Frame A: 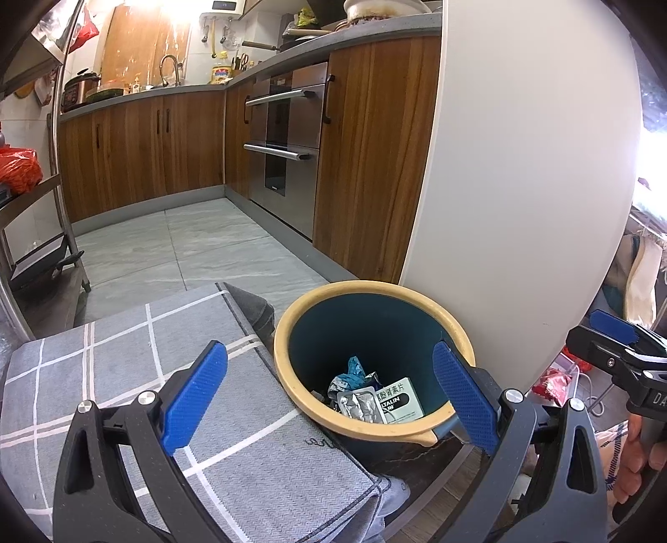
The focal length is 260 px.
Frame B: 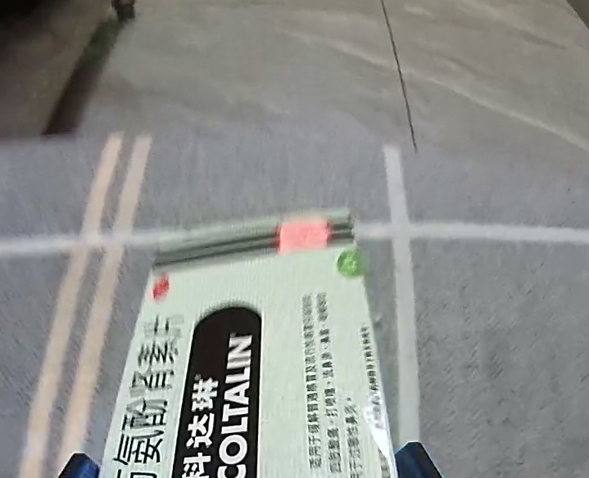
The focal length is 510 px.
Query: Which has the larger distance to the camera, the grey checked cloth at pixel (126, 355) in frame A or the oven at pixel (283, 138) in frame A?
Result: the oven
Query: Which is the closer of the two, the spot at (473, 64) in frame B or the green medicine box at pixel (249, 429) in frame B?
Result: the green medicine box at pixel (249, 429) in frame B
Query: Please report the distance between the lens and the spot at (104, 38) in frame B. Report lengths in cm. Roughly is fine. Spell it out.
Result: seventy-one centimetres
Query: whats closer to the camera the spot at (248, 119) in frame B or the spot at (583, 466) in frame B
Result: the spot at (583, 466) in frame B
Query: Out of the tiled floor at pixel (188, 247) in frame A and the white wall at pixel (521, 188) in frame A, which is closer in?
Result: the white wall
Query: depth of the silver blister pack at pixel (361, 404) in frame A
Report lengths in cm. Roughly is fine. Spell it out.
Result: thirty-four centimetres
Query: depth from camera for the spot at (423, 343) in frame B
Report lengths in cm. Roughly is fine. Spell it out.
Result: eighteen centimetres
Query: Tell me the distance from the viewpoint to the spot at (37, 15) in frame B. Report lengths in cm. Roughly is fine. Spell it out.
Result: fifty-five centimetres
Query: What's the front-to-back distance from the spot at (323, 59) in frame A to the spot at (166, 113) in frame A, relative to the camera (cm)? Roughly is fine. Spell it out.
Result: forty-eight centimetres
